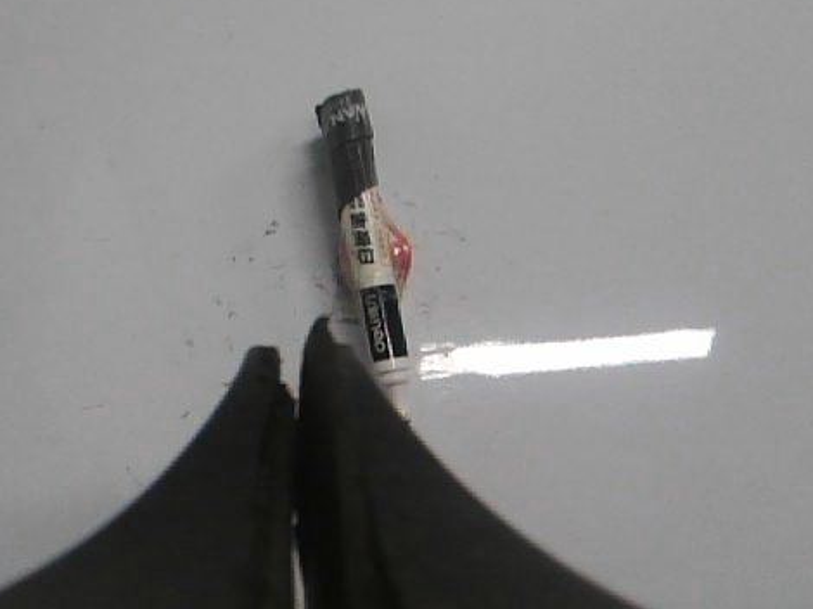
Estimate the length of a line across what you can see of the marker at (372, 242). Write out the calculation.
Real size ≈ 11.6 cm
Edges: (348, 90), (396, 384)
Size in pixels = √((396 - 348)² + (384 - 90)²) = 298 px
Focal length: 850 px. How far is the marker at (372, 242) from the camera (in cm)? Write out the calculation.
Distance = focal length × real size / size in pixels = 850 × 11.6 / 298 = 33.1 cm
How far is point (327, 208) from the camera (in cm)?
35.9
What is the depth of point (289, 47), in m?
0.377
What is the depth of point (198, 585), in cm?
6.2
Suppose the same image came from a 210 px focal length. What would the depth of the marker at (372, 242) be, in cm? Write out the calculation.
Distance = focal length × real size / size in pixels = 210 × 11.6 / 298 = 8.2 cm
